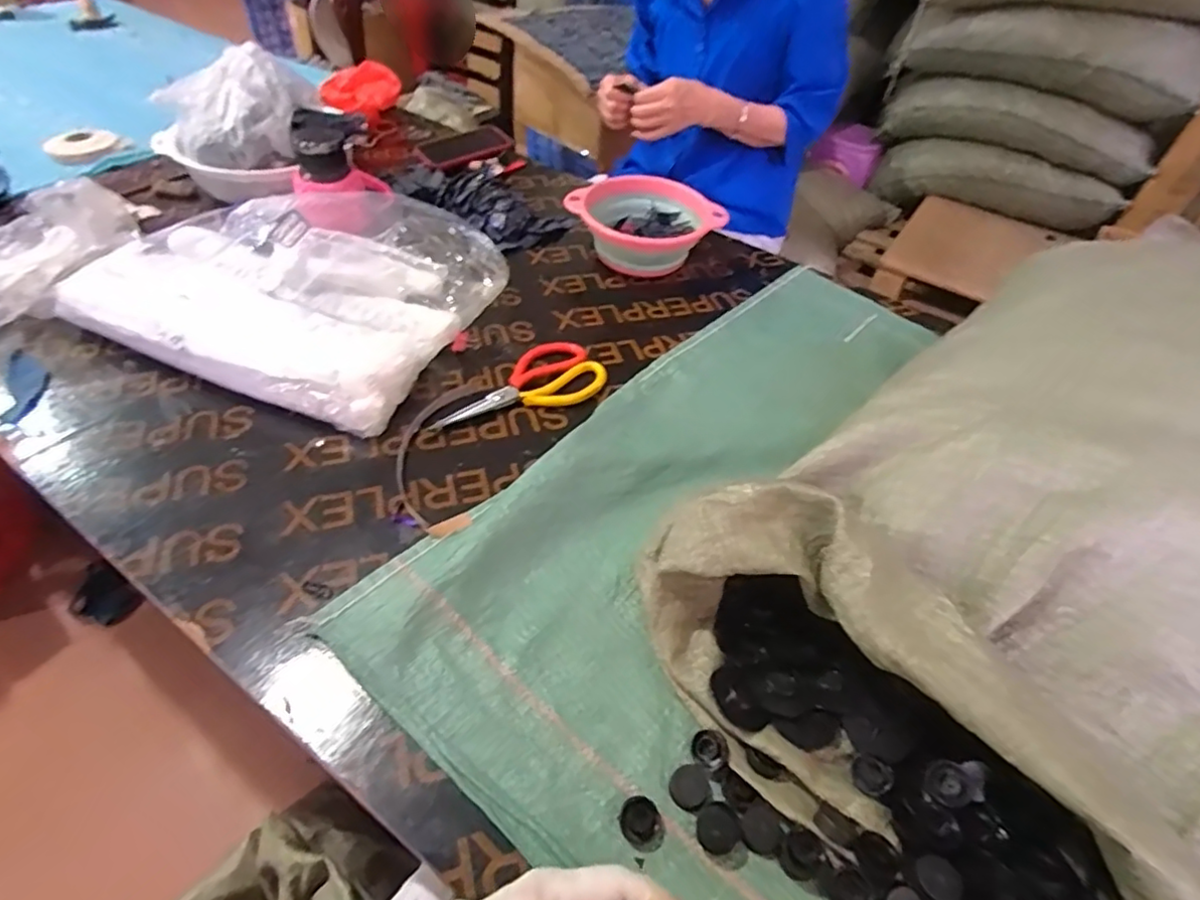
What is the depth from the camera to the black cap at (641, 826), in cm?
42.6
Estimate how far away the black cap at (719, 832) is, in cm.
42.6
